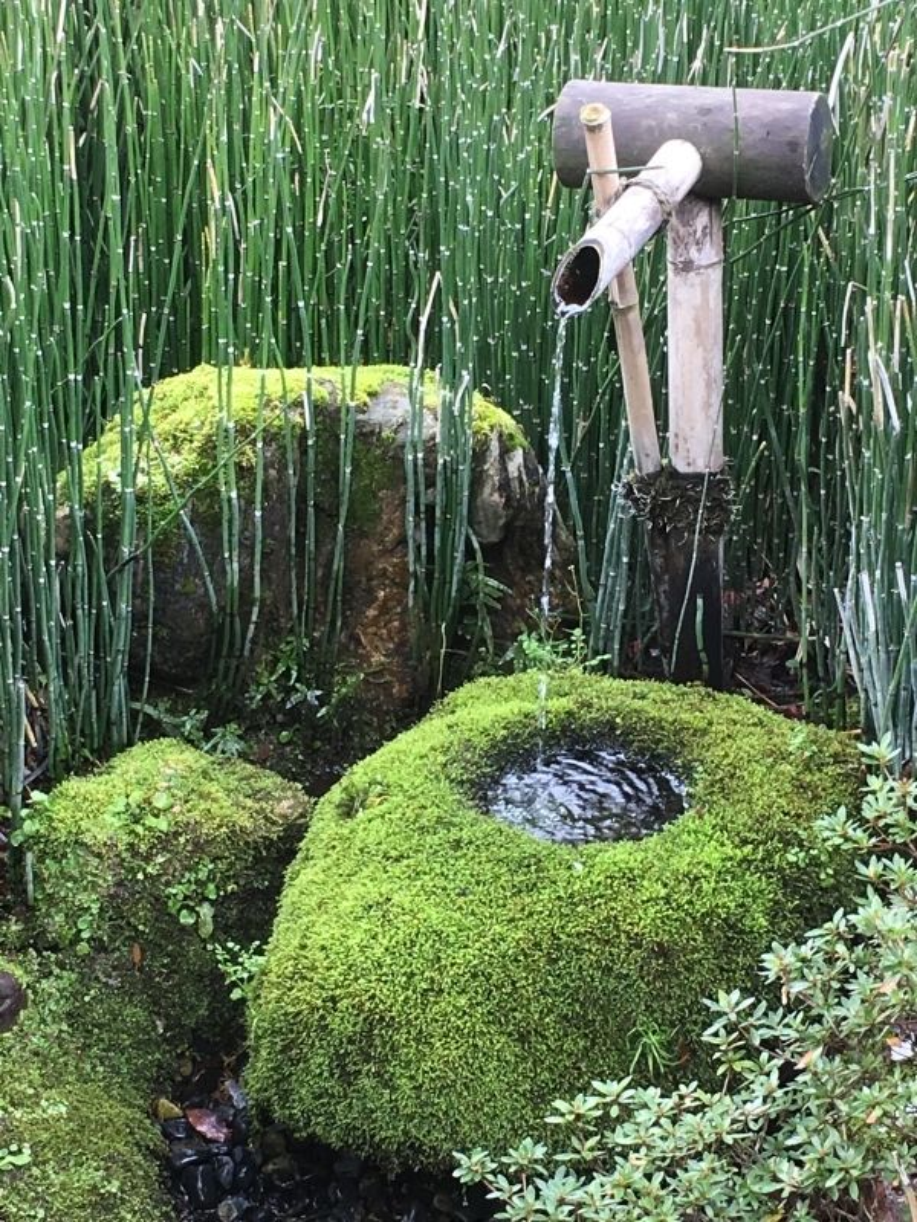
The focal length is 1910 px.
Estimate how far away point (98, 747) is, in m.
1.976
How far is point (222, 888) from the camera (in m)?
1.845
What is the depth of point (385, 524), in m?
2.074
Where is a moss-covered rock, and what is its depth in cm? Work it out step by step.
Position in the image: (523, 921)
Edges: (248, 1077), (839, 738)
Apparent span = sqrt((839 - 248)^2 + (1077 - 738)^2) = 681 px
Real span: about 59.4 cm
Distance from the camera = focal length * real span / apparent span = 1910 * 59.4 / 681 = 166.6 cm
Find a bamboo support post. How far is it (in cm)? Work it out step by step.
Position in the image: (691, 448)
Edges: (691, 677), (696, 196)
Apparent span = sqrt((696 - 691)^2 + (677 - 196)^2) = 481 px
Real span: about 49.1 cm
Distance from the camera = focal length * real span / apparent span = 1910 * 49.1 / 481 = 195.0 cm
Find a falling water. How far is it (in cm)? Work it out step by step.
Position in the image: (550, 501)
Edges: (538, 727), (563, 315)
Apparent span = sqrt((563 - 538)^2 + (727 - 315)^2) = 413 px
Real span: about 39.2 cm
Distance from the camera = focal length * real span / apparent span = 1910 * 39.2 / 413 = 181.3 cm
